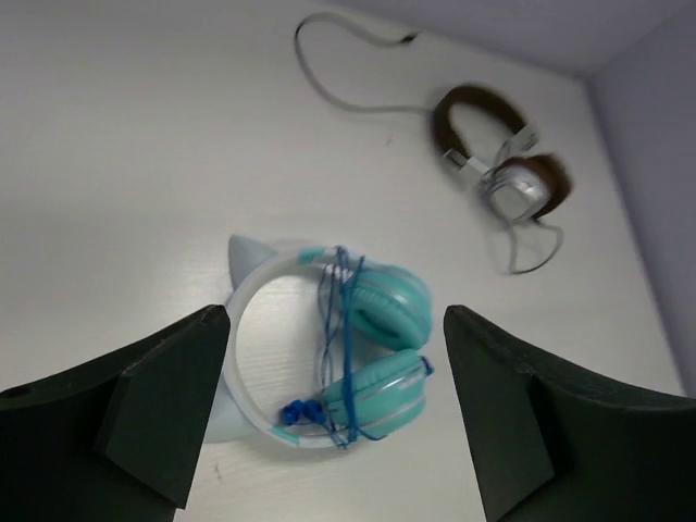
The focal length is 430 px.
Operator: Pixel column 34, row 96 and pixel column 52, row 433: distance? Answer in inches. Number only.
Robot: 15.2
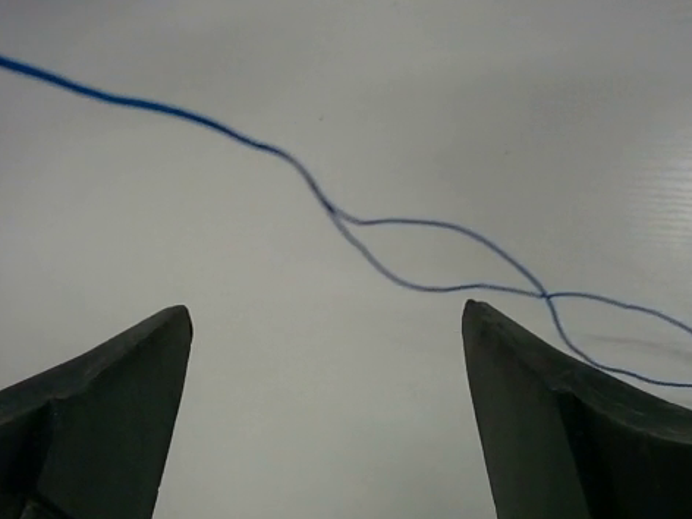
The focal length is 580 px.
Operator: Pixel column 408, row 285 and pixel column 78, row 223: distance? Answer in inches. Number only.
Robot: 12.1
